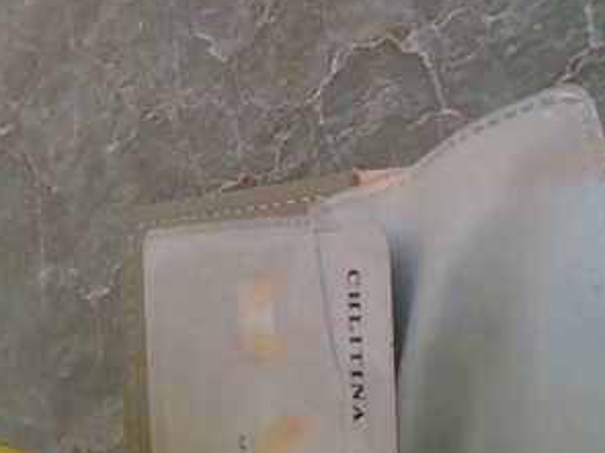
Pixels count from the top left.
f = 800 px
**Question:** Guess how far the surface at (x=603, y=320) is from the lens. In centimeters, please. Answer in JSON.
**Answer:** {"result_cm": 7.7}

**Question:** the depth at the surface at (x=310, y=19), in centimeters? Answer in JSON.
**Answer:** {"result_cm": 13.1}

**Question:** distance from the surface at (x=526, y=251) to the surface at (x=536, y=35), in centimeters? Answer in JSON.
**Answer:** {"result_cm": 3.1}

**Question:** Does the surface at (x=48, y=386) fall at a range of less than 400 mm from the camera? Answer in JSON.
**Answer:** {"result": true}

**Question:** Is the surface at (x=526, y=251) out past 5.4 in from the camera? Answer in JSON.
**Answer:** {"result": false}

